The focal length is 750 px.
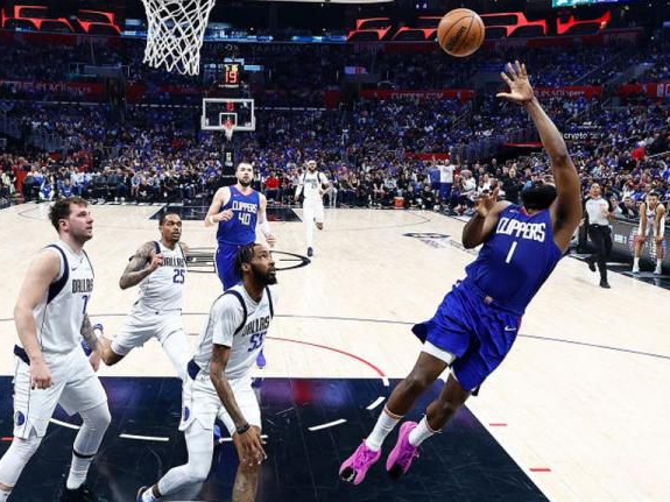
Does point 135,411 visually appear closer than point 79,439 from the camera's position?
No

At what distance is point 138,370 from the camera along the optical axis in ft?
24.7

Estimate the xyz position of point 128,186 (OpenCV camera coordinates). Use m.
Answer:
(-8.39, -2.60, 30.33)

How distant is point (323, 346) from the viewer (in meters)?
8.68

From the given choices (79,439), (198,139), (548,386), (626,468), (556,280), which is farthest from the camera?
(198,139)

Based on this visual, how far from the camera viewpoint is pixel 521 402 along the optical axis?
6880mm

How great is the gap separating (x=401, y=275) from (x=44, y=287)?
10.2m

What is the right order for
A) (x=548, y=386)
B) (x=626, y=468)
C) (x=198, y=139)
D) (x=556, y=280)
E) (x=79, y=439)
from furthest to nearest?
(x=198, y=139)
(x=556, y=280)
(x=548, y=386)
(x=626, y=468)
(x=79, y=439)

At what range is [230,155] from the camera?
39.5 m

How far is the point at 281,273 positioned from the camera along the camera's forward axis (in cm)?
1351

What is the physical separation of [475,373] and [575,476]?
4.63 ft

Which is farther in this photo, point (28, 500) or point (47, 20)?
point (47, 20)

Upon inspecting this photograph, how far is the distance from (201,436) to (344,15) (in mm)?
48659

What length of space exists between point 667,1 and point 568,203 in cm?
4521

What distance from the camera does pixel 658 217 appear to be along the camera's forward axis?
1374 cm

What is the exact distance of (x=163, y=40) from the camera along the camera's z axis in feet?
33.1

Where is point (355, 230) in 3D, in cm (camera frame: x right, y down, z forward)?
(59, -59, 2133)

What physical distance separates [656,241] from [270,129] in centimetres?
3179

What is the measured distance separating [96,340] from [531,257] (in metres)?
2.73

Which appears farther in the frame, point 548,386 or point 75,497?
point 548,386

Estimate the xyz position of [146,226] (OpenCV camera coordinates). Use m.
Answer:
(-5.29, -0.68, 20.91)

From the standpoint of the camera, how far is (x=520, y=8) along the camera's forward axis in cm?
4754

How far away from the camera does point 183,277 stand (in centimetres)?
608
